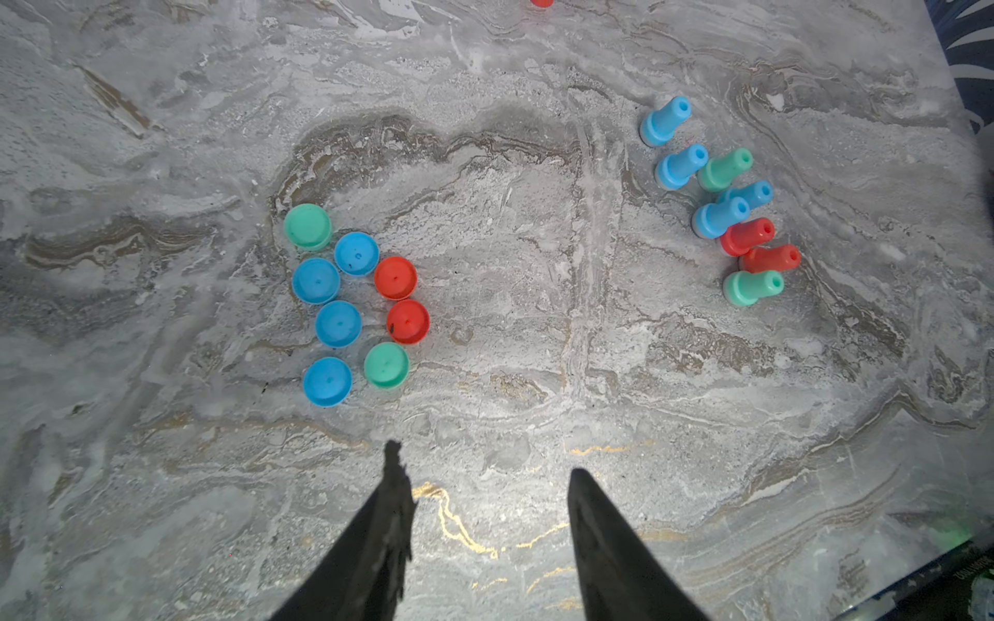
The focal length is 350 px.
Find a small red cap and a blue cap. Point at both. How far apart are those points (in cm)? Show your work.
Small red cap: pixel (395, 277), depth ≈ 22.1 cm
Blue cap: pixel (329, 376), depth ≈ 20.3 cm
Difference across the image ≈ 6.5 cm
Depth difference = 22.1 − 20.3 = 1.8 cm
Total distance = √(difference across the image² + depth difference²) = √(6.5² + 1.8²) = 6.7 cm
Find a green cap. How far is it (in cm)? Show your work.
Location: (308, 223)
Edges: (293, 208), (324, 246)
Span in pixels = √((324 − 293)² + (246 − 208)²) = 49 px
Actual span ≈ 2.8 cm
Distance = focal length × actual span ÷ span in pixels = 350 × 2.8 ÷ 49 = 20.0 cm
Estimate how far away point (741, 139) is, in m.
0.315
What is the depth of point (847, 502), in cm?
27.9
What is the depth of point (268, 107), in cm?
22.5
